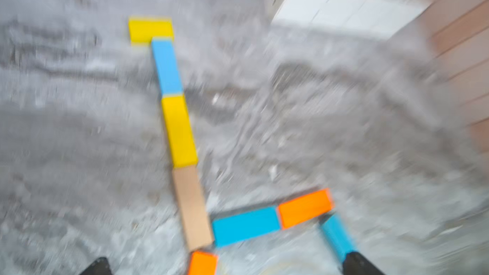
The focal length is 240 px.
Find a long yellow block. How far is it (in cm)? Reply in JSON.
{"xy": [176, 116], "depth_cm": 30.6}
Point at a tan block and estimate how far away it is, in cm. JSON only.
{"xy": [197, 229], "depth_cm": 27.0}
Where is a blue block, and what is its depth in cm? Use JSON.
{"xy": [244, 226], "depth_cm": 29.1}
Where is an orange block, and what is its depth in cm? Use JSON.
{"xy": [310, 205], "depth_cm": 33.0}
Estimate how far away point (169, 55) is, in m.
0.332
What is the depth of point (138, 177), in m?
0.282
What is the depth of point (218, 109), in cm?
34.8
